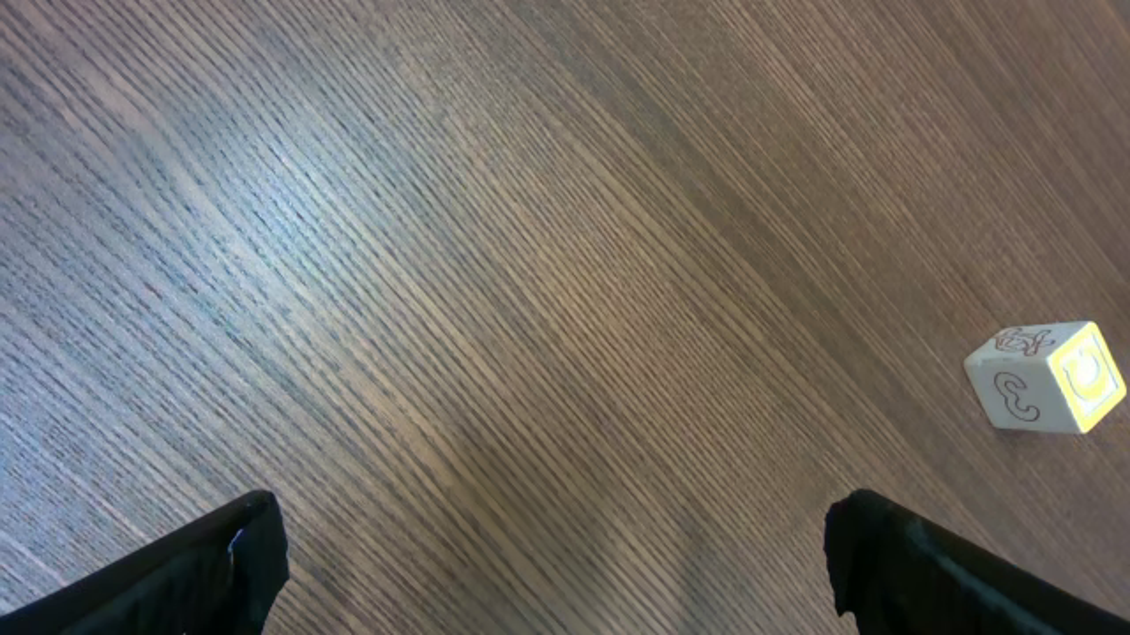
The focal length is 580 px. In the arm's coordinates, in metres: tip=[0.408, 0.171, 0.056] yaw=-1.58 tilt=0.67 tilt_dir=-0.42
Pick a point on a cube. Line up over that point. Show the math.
Cube: pixel (1049, 387)
Where the gripper would land: (488, 472)
Offset right in the image ≈ 0.189 m
Offset up in the image ≈ 0.027 m
Image right, in the arm's axes = (cos(yaw), sin(yaw)) = (cos(-1.58), sin(-1.58)) = (-0.009, -1.000)
Image up, in the arm's axes = (-sin(yaw), cos(yaw)) = (1.000, -0.009)
Move = offset right · image right + offset up · image up = 0.189 · (-0.009, -1.000) + 0.027 · (1.000, -0.009) = (0.025, -0.189) m
Goal = tip + move = (0.408, 0.171) + (0.025, -0.189) = (0.433, -0.018) m
Length of the move = √(0.025² + (-0.189)²) = 0.191 m
Lined up already (within 0.02 m)? 0.191 ≥ 0.02, so no
